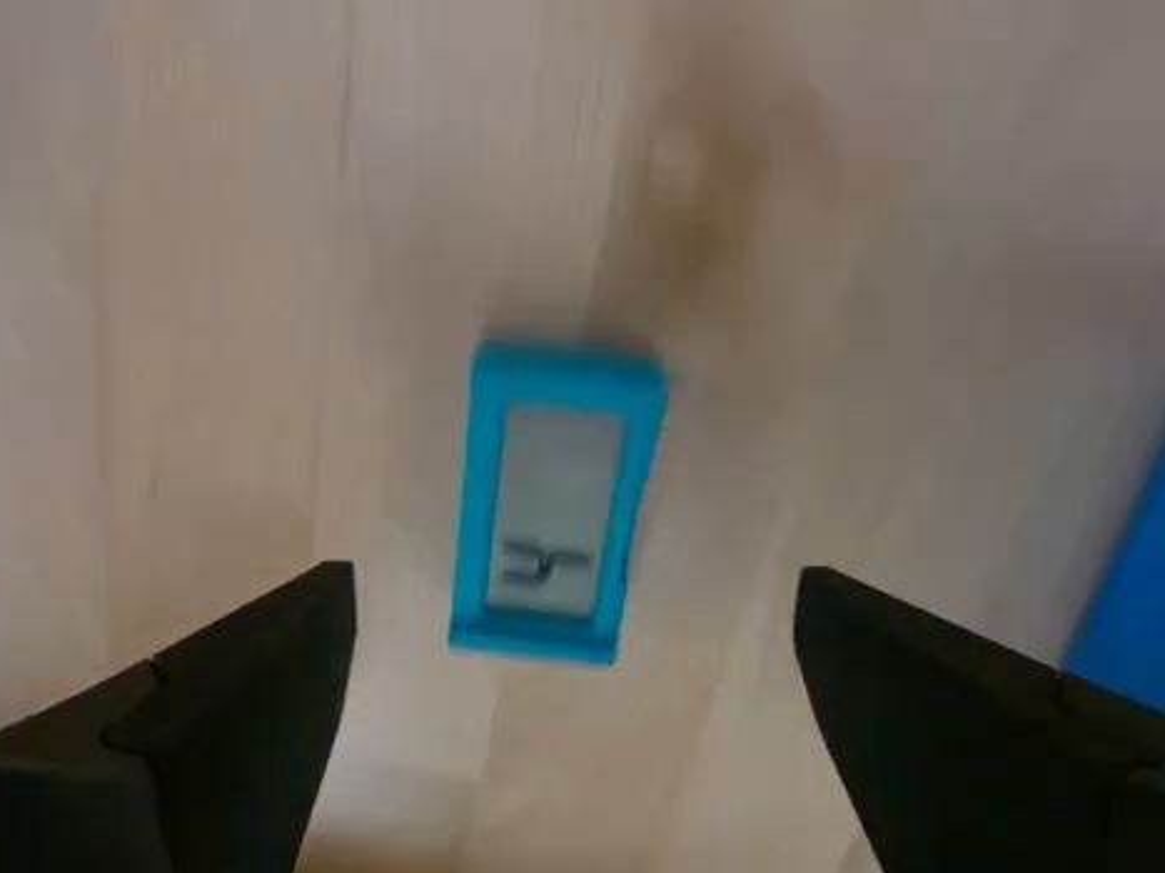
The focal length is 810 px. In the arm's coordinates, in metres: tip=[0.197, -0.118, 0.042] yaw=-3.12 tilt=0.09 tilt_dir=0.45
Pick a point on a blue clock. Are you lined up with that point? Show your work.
Blue clock: pixel (570, 400)
Going straight down, the gripper lands at: (572, 453)
Offset right in the picture ≈ -0.001 m
Offset up in the picture ≈ 0.012 m
Picture right, in the arm's axes = (cos(yaw), sin(yaw)) = (cos(-3.12), sin(-3.12)) = (-1.000, -0.022)
Picture up, in the arm's axes = (-sin(yaw), cos(yaw)) = (0.022, -1.000)
Move = offset right × picture right + offset up × picture up = -0.001 × (-1.000, -0.022) + 0.012 × (0.022, -1.000) = (0.001, -0.012) m
Target = tip + move = (0.197, -0.118) + (0.001, -0.012) = (0.198, -0.130) m
Length of the move = √(0.001² + (-0.012)²) = 0.012 m
Lined up (within 0.02 m)? 0.012 < 0.02, so yes
